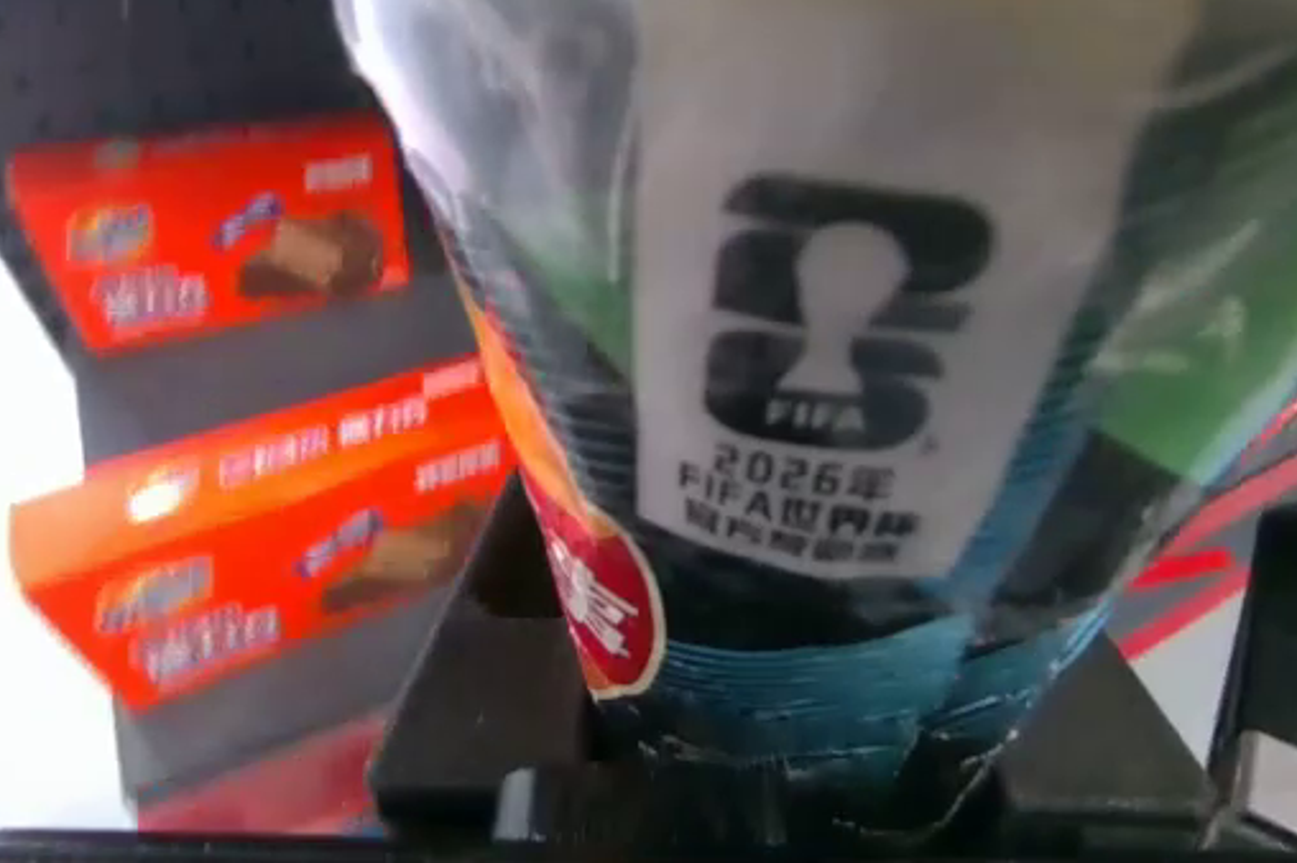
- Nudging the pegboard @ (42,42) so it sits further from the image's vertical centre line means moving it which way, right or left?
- left
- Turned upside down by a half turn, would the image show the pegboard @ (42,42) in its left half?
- no
